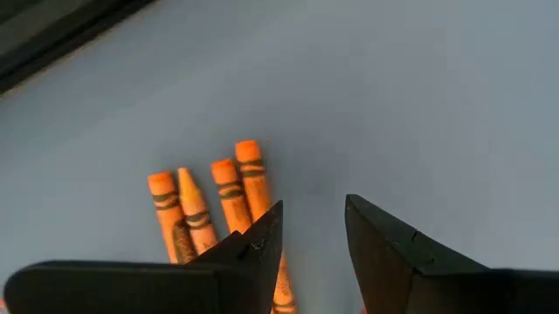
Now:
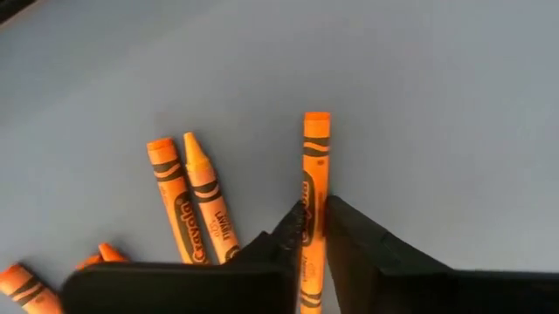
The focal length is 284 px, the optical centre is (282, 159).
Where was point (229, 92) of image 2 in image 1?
[218, 135]
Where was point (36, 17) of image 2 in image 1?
[65, 77]
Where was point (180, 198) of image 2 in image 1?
[175, 225]
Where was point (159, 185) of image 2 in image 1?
[157, 213]
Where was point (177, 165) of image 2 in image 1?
[174, 196]
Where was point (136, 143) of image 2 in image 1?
[139, 178]
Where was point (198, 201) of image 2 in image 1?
[189, 228]
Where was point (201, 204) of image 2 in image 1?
[192, 231]
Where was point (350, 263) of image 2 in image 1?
on the gripper
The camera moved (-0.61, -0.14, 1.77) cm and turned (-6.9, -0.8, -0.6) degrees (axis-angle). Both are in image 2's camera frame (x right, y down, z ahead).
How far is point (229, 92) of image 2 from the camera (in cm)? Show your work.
Match in image 1: (218, 135)
Lens distortion: small
Without the rotation = (218, 135) rotated by (6.9, 0.8, 0.6) degrees = (221, 99)
Shift in x = 221 - 229 = -8 px, too small to triangulate
Estimated depth ~ 9.1 cm
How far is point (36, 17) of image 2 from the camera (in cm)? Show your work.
Match in image 1: (65, 77)
Lens distortion: small
Without the rotation = (65, 77) rotated by (6.9, 0.8, 0.6) degrees = (63, 37)
Shift in x = 63 - 36 = 27 px
Pixels from centre = 63 - 282 = -219 px
Depth = (focal length * move right - pixels from centre * move ahead) / shift = (284 * (-0.61) - (-219) * 1.77) / 27 = (-173.24 - (-387.63)) / 27 = 214.39 / 27 = 7.9 cm
